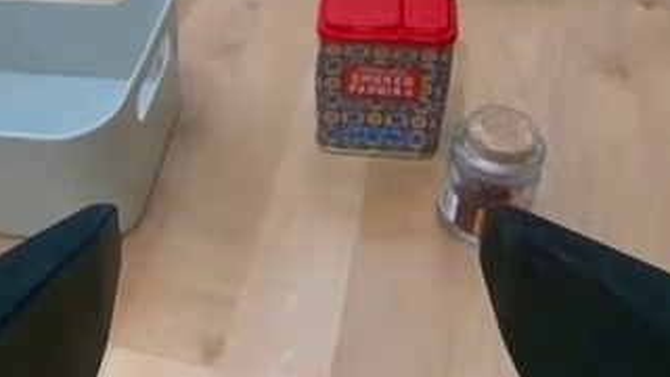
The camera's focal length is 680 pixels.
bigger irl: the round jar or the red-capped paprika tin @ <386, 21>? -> the red-capped paprika tin
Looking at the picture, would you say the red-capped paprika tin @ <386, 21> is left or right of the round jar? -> left
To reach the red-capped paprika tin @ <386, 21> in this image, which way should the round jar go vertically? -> up
